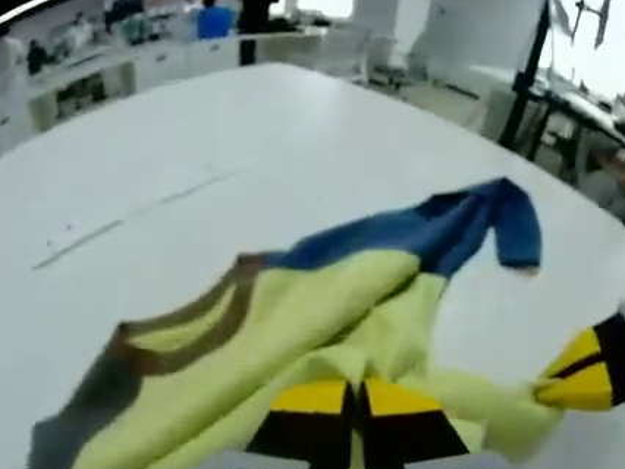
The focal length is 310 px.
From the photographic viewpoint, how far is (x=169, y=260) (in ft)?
0.86

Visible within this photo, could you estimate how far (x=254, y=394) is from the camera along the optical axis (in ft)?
0.46

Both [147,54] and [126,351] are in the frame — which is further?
[147,54]

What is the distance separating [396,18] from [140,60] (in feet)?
10.57

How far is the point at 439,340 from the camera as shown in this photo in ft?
0.68

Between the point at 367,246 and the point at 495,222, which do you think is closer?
the point at 367,246

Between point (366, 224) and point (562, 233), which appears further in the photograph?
point (562, 233)

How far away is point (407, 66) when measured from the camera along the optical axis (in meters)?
2.97

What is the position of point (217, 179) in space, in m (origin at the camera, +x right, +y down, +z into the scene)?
(-0.116, -0.067, 0.365)

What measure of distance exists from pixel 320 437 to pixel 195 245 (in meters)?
0.24

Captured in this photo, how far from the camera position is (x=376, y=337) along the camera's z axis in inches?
7.26

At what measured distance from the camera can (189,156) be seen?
41.2 centimetres

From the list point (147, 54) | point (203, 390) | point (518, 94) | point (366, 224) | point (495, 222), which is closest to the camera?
point (203, 390)

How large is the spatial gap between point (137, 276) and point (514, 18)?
4.77 meters

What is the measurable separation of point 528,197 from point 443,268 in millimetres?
163

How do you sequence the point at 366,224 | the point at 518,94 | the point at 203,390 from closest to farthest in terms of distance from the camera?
1. the point at 203,390
2. the point at 366,224
3. the point at 518,94

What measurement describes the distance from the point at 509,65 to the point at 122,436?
4.70 meters

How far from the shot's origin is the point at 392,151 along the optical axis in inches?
17.44

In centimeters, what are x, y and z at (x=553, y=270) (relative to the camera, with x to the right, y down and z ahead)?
(26.1, 3.7, 26.4)

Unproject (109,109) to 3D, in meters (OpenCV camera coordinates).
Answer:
(-0.530, -0.320, 0.628)

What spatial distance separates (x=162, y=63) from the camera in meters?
1.71

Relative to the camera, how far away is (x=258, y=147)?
43.4 centimetres

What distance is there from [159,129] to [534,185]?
652mm
